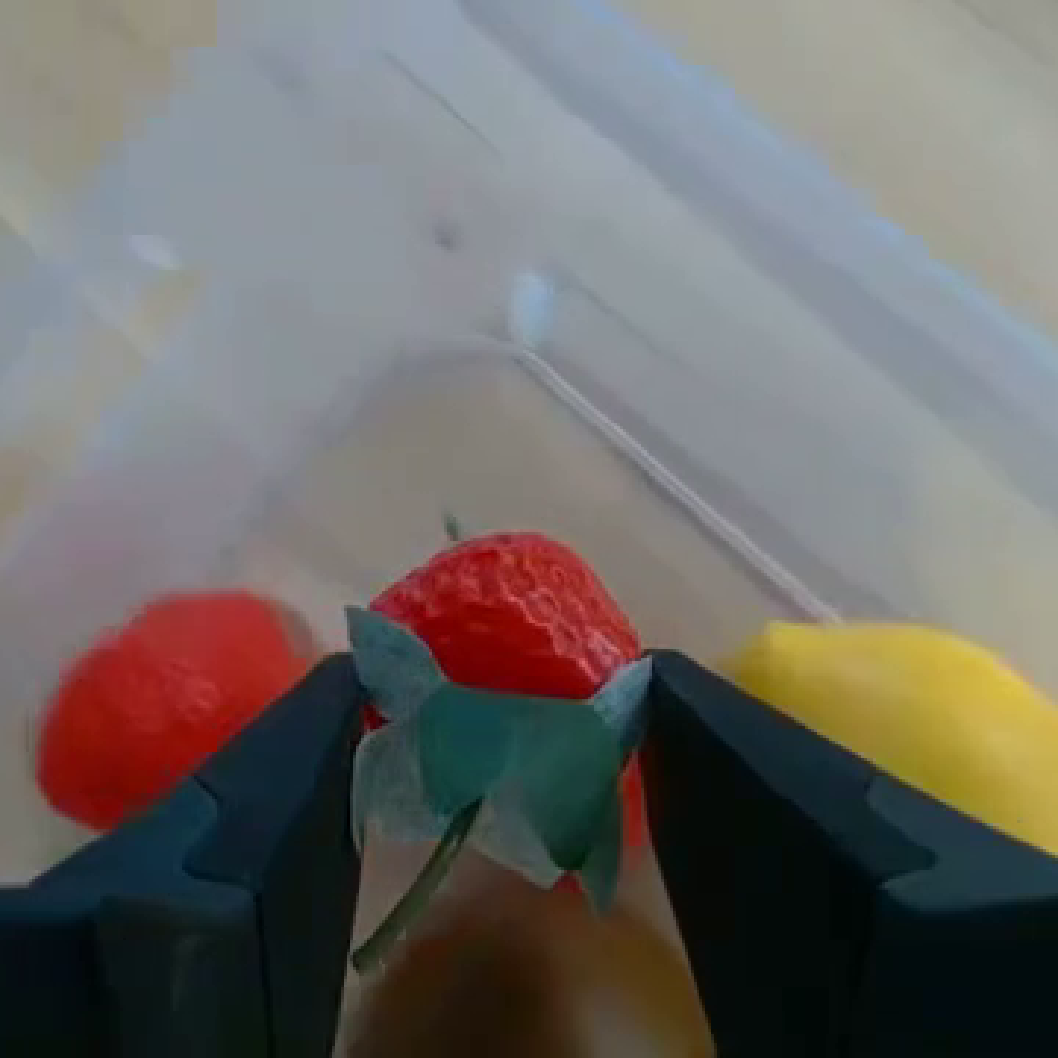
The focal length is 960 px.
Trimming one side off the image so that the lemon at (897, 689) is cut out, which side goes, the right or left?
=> right
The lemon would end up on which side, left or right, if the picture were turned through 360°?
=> right
